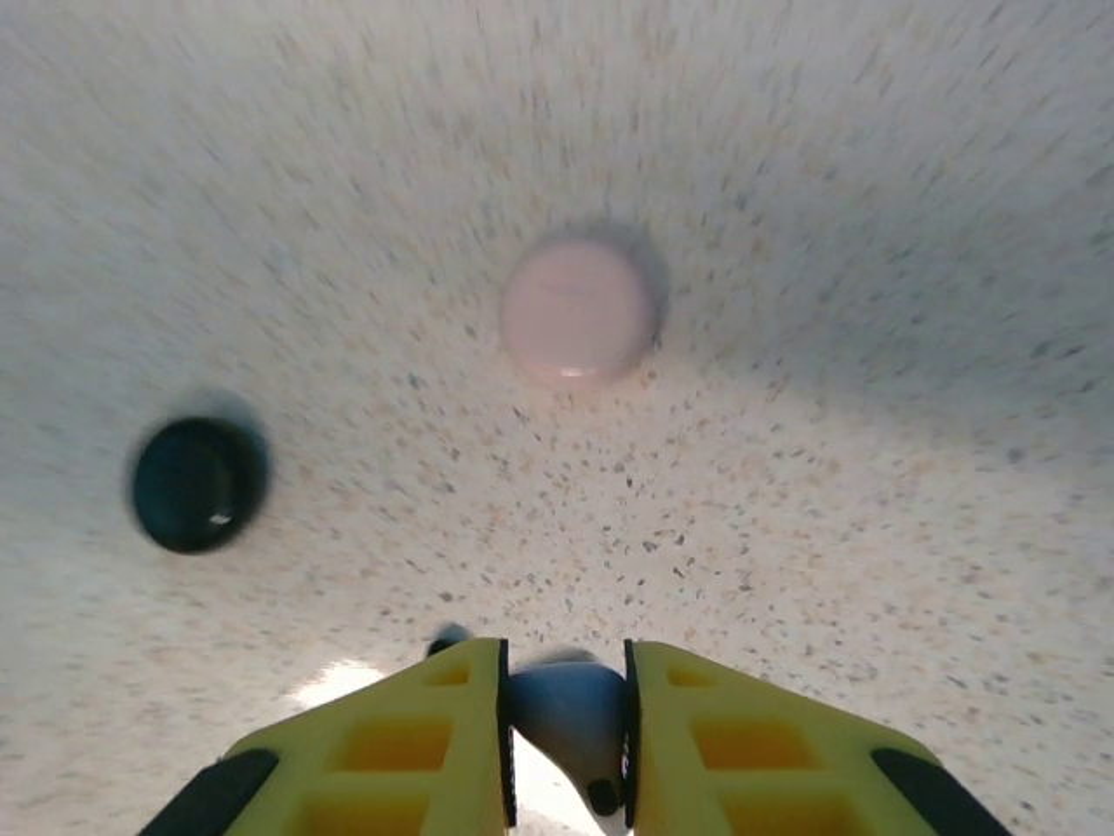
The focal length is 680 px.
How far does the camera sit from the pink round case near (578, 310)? around 8.1 inches
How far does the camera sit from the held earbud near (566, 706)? around 3.1 inches
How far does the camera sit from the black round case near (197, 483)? around 9.1 inches
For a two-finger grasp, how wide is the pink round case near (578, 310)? around 1.9 inches
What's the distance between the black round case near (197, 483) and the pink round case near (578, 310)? around 5.6 inches
